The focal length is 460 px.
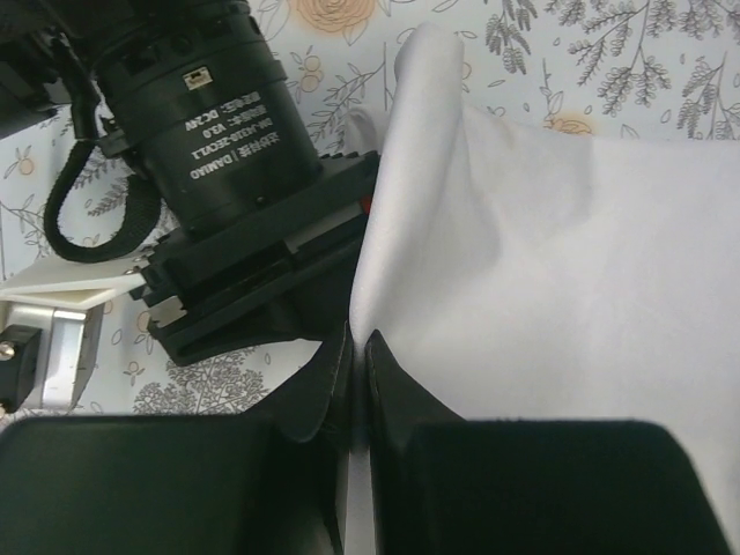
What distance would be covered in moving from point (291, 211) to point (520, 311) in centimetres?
11.3

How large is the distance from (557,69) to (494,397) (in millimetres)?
162

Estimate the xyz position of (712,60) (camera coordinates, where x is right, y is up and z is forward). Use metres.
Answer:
(0.170, 0.107, 0.217)

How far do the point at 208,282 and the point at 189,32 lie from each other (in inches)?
2.85

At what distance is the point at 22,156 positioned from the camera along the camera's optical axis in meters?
0.243

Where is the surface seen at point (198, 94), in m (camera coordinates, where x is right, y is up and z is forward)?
(-0.047, 0.055, 0.131)

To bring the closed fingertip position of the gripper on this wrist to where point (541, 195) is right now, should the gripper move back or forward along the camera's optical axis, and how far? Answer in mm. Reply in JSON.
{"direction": "forward", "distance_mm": 52}

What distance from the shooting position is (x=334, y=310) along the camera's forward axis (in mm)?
165

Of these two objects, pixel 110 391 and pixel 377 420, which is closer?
pixel 377 420

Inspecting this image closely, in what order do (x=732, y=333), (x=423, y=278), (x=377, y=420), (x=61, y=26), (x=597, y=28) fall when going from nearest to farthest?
1. (x=377, y=420)
2. (x=61, y=26)
3. (x=423, y=278)
4. (x=732, y=333)
5. (x=597, y=28)

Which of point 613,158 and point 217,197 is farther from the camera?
point 613,158

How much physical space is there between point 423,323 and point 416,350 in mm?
12

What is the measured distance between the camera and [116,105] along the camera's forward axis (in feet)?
0.441

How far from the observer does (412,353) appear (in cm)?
18.1

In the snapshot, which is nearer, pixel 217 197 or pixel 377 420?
pixel 377 420

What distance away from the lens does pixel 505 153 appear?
0.203 metres

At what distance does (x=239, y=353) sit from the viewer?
231mm

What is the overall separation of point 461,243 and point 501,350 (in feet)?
0.169

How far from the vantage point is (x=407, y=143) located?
0.479 ft

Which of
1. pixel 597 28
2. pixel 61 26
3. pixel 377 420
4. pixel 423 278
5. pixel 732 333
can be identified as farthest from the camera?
pixel 597 28

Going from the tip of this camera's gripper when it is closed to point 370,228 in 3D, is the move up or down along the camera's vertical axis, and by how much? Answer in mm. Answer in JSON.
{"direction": "up", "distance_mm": 35}

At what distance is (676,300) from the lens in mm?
203

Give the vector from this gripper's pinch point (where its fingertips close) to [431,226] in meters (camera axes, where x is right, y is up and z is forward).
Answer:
(0.027, 0.038, 0.016)

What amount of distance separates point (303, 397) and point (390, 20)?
0.699 ft

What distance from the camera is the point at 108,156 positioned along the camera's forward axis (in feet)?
0.460

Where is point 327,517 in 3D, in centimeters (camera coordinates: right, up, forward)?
(-0.5, -3.2, 6.2)

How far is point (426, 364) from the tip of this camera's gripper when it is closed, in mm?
47
